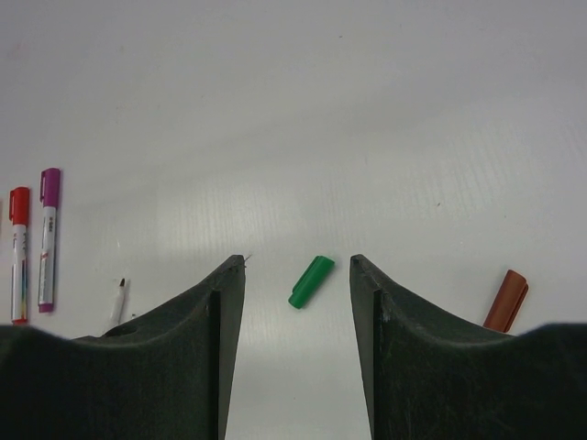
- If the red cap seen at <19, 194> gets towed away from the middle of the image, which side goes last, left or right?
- Right
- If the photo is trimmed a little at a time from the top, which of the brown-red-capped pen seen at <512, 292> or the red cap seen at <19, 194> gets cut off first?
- The red cap
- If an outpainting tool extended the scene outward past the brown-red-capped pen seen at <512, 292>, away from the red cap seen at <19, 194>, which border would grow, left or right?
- Right
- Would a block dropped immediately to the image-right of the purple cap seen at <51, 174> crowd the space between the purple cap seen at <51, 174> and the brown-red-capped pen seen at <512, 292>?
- Yes
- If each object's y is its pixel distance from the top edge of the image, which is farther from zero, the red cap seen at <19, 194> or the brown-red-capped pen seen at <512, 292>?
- The brown-red-capped pen
